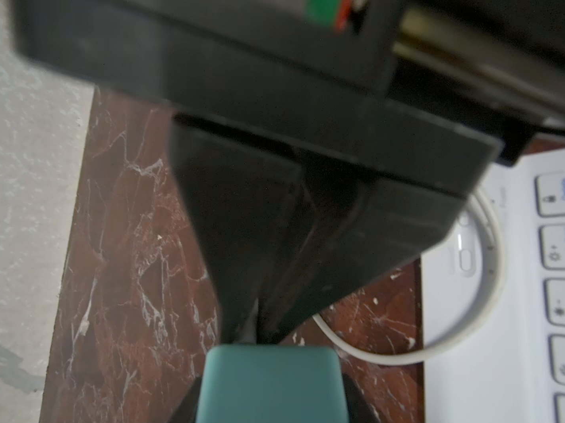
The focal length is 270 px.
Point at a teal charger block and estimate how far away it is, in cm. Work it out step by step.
Position in the image: (271, 412)
Opposite edges: (197, 410), (347, 410)
Span in pixels = 347 − 197 = 150 px
Real span ≈ 4.0 cm
Depth = focal length × real span ÷ span in pixels = 270 × 4.0 ÷ 150 = 7.2 cm
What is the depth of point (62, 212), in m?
0.417
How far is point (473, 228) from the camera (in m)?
0.103
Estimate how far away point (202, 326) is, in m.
0.192
